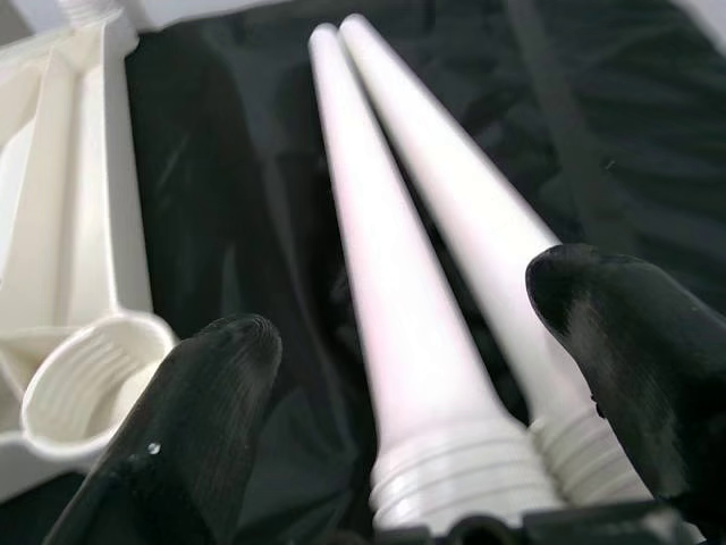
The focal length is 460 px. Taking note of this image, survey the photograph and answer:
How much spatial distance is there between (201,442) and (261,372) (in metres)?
0.02

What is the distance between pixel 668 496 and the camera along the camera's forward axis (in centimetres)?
6.4

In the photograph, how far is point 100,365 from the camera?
0.16m

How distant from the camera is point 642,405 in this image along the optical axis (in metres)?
0.07

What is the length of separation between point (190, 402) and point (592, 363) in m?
0.07

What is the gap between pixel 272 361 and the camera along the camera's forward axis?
94 mm

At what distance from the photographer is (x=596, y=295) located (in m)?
0.08

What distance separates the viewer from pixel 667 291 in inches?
2.68

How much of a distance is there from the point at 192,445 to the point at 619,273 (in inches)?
2.76

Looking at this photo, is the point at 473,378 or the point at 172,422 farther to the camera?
the point at 473,378

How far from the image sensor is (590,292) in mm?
78

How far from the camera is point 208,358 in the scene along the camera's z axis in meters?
0.07

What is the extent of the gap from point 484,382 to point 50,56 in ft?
1.32

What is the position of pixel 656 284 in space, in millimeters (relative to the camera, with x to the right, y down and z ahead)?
(45, 3, 70)

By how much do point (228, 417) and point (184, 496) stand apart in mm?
14

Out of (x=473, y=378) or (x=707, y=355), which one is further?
(x=473, y=378)

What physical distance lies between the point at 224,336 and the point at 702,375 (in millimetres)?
71

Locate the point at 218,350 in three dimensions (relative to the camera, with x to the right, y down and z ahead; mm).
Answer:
(-24, 14, 75)

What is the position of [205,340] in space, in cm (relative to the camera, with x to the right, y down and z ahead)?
(-2.7, 1.3, 7.9)

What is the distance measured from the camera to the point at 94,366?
0.16 m
